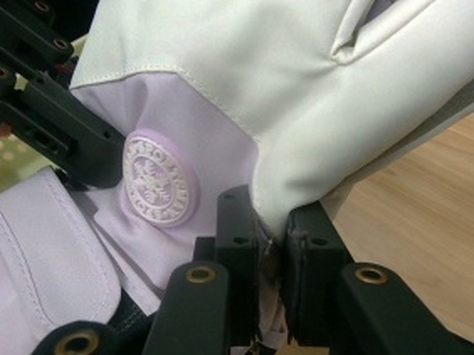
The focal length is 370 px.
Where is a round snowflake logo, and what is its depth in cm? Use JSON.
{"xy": [160, 180], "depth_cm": 9.9}
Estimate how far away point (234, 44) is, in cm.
8.4
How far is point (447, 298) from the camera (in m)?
0.23
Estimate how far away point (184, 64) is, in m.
0.09
